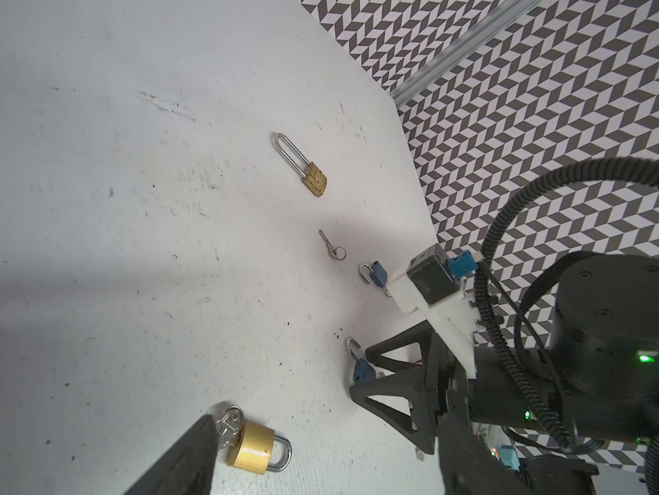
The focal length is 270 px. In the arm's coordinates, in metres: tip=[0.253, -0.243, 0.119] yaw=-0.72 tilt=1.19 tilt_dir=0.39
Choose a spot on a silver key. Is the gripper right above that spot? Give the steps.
Silver key: at (229, 424)
Going straight down, the gripper lands at: (186, 436)
Gap right in the picture ≈ 0.022 m
Gap up in the picture ≈ 0.006 m
Picture right, in the arm's axes = (cos(yaw), sin(yaw)) = (cos(-0.72), sin(-0.72)) = (0.752, -0.659)
Picture up, in the arm's axes = (-sin(yaw), cos(yaw)) = (0.659, 0.752)
Move = gap right · picture right + gap up · picture up = 0.022 · (0.752, -0.659) + 0.006 · (0.659, 0.752) = (0.020, -0.010) m
Target = tip + move = (0.253, -0.243) + (0.020, -0.010) = (0.273, -0.253) m
Distance to move = √(0.020² + (-0.010)²) = 0.022 m
Lined up (within 0.02 m)? 0.022 ≥ 0.02, so no
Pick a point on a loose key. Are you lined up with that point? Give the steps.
Loose key: at (330, 248)
Going straight down, the gripper lands at: (186, 436)
Gap right in the picture ≈ 0.117 m
Gap up in the picture ≈ 0.169 m
Picture right, in the arm's axes = (cos(yaw), sin(yaw)) = (cos(-0.72), sin(-0.72)) = (0.752, -0.659)
Picture up, in the arm's axes = (-sin(yaw), cos(yaw)) = (0.659, 0.752)
Move = gap right · picture right + gap up · picture up = 0.117 · (0.752, -0.659) + 0.169 · (0.659, 0.752) = (0.199, 0.050) m
Target = tip + move = (0.253, -0.243) + (0.199, 0.050) = (0.452, -0.193) m
Distance to move = √(0.199² + 0.050²) = 0.205 m
Lined up (within 0.02 m)? 0.205 ≥ 0.02, so no
